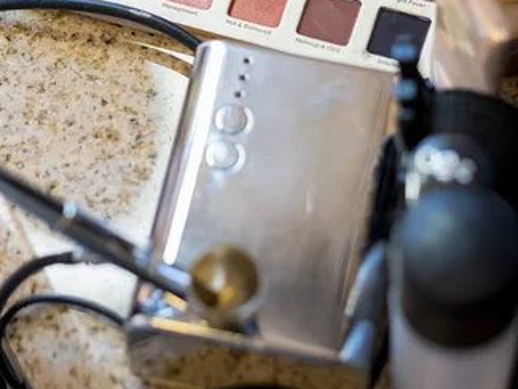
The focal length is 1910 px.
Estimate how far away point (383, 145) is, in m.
0.633
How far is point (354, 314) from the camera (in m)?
0.606
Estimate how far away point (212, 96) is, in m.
0.653
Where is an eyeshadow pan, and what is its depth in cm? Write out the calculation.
Pixel: (396, 31)
Edges: (368, 43), (427, 19)
Span in pixels = √((427 - 368)² + (43 - 19)²) = 64 px
Physical span ≈ 2.3 cm
Depth = focal length × physical span / span in pixels = 1910 × 2.3 / 64 = 68.6 cm
